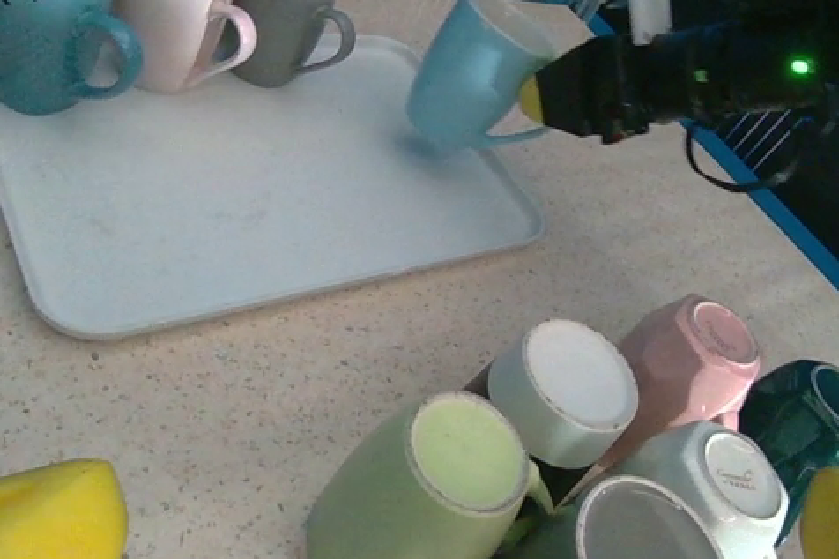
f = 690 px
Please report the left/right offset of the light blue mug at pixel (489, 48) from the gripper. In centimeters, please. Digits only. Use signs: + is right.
1.7
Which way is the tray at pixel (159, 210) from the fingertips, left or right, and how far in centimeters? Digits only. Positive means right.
-19.1
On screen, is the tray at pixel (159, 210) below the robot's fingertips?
no
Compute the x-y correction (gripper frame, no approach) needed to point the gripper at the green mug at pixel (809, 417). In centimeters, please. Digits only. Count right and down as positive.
(20.3, 19.4)
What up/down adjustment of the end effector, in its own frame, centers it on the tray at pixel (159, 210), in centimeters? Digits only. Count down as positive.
10.1
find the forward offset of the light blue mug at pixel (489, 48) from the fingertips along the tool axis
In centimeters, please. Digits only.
42.0
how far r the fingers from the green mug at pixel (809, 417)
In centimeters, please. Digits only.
37.2
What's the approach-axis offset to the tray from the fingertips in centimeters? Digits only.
32.4
